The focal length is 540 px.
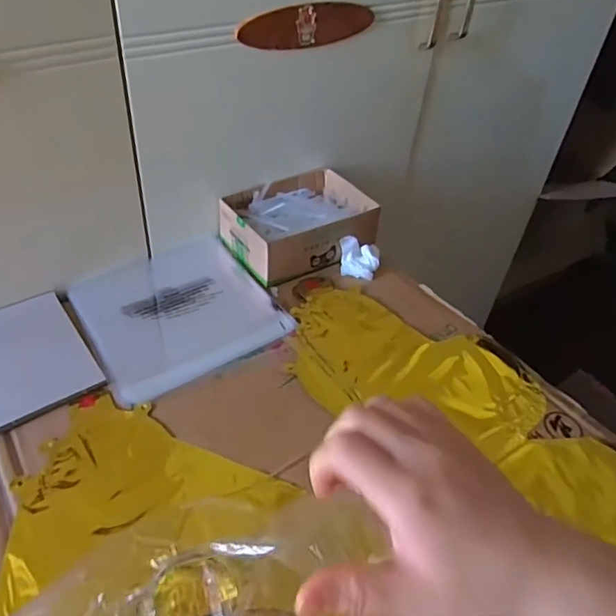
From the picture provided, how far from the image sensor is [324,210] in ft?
2.449

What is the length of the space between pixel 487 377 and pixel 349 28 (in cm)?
46.2

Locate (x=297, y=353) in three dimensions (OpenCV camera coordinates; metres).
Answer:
(-0.012, 0.051, 0.610)

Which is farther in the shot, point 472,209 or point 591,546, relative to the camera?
point 472,209

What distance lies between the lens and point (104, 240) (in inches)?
27.01

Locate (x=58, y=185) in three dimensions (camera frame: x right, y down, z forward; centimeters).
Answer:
(-30.9, -15.2, 64.5)

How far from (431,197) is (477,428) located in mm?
944

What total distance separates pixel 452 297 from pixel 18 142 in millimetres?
1210

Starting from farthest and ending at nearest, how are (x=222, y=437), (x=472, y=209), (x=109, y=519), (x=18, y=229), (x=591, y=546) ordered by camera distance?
(x=472, y=209) → (x=18, y=229) → (x=222, y=437) → (x=109, y=519) → (x=591, y=546)

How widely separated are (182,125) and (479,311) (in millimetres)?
1088

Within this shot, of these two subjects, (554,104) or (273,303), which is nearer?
(273,303)

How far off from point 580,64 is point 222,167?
841mm

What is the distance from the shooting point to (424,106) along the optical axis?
85.7 centimetres

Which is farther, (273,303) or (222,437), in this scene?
(273,303)

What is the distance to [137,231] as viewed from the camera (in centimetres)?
70.6

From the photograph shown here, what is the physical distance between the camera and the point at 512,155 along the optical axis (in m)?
1.305

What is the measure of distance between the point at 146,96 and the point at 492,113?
0.919m

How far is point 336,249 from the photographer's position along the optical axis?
716mm

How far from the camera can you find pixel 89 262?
0.680 metres

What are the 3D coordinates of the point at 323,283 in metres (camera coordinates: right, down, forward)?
(0.020, -0.033, 0.704)

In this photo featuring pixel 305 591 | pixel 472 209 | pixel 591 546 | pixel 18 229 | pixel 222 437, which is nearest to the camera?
pixel 305 591

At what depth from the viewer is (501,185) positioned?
1349mm

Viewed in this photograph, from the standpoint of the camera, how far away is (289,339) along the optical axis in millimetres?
630
